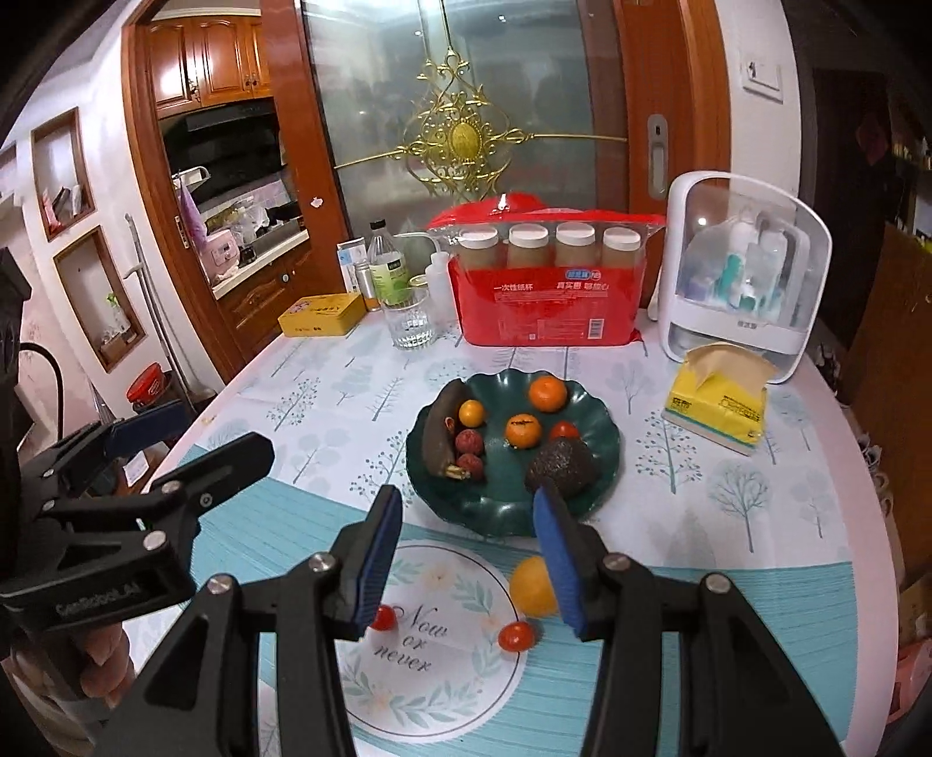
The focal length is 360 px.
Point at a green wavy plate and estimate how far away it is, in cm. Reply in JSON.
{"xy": [496, 505], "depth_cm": 35.5}
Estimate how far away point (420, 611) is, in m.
0.283
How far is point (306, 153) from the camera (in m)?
0.586
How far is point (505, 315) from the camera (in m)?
0.520
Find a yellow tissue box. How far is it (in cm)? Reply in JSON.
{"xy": [716, 398], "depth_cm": 35.0}
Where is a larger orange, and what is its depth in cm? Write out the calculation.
Location: (548, 392)
Edges: (528, 393), (567, 393)
Size in the image = 567 - 528 = 39 px
Real size: about 4.7 cm
Depth = focal length * real size / size in the image = 360 * 4.7 / 39 = 43.4 cm
